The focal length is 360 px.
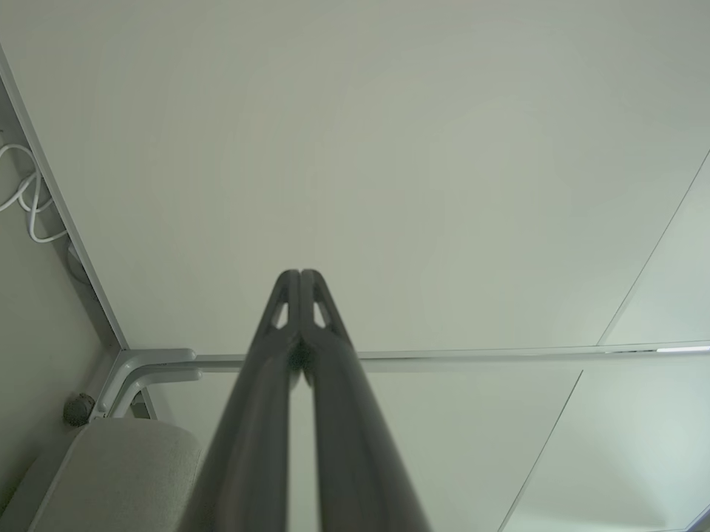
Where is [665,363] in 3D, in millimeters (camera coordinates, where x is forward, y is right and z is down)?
(908, 723, 227)

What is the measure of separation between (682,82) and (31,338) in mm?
1233

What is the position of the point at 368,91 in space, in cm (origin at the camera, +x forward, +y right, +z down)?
(57.0, 2.2, -27.8)

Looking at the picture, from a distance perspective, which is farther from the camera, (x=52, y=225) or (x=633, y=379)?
(x=633, y=379)

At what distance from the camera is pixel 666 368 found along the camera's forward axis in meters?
0.92

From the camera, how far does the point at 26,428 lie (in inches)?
23.11

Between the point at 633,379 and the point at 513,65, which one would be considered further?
the point at 633,379

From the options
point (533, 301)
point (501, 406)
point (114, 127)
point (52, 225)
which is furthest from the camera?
point (501, 406)

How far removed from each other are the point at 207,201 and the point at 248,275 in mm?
184

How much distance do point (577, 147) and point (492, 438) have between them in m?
0.81

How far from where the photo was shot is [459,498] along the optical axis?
1.28 metres

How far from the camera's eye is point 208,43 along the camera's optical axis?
495 millimetres

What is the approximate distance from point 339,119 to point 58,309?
2.271ft

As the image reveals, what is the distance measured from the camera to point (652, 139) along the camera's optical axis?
0.67 meters

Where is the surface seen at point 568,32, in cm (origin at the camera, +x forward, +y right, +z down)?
(55.5, 32.0, -35.2)

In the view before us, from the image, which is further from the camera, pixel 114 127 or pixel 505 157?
pixel 505 157

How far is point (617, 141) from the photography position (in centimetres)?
66.5

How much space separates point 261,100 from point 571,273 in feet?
2.39

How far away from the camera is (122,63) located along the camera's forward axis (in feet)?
1.61

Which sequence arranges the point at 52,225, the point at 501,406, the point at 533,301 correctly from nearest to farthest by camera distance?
the point at 52,225, the point at 533,301, the point at 501,406

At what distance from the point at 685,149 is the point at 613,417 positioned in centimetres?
70.8

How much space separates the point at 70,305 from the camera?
722 millimetres

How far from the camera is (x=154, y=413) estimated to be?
99.8 cm
